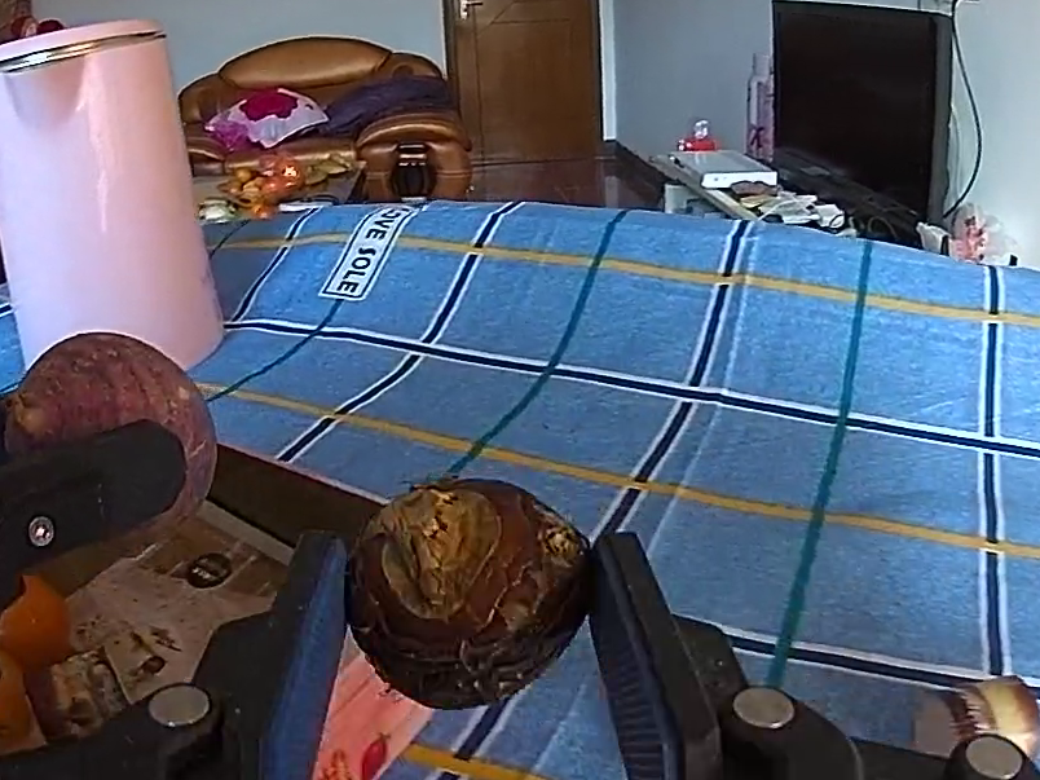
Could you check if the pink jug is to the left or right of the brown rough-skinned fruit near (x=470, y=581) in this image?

left

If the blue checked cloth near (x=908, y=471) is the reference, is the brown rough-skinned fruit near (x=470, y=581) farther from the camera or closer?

closer

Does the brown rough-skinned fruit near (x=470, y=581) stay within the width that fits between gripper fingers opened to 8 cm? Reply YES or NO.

YES

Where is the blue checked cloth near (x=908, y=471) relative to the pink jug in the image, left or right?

right

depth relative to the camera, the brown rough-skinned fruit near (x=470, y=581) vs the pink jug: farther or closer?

closer

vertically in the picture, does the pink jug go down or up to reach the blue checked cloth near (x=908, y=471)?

down

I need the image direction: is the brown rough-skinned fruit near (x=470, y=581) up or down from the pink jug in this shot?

down

